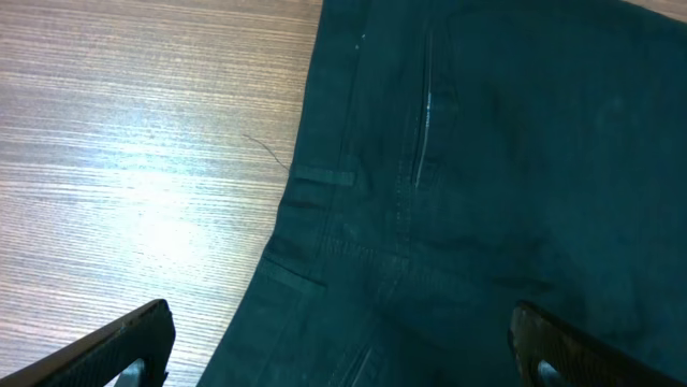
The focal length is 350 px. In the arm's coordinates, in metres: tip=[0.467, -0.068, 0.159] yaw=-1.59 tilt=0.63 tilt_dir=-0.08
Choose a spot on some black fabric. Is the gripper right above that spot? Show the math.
Black fabric: at (485, 194)
Going straight down, the gripper lands at: (331, 277)
Gap right in the picture ≈ 0.115 m
Gap up in the picture ≈ 0.063 m
Picture right, in the arm's axes = (cos(yaw), sin(yaw)) = (cos(-1.59), sin(-1.59)) = (-0.019, -1.000)
Picture up, in the arm's axes = (-sin(yaw), cos(yaw)) = (1.000, -0.019)
Move = gap right × picture right + gap up × picture up = 0.115 × (-0.019, -1.000) + 0.063 × (1.000, -0.019) = (0.061, -0.116) m
Target = tip + move = (0.467, -0.068) + (0.061, -0.116) = (0.528, -0.184) m
Distance to move = √(0.061² + (-0.116)²) = 0.131 m
Lined up (within 0.02 m)? 0.131 ≥ 0.02, so no
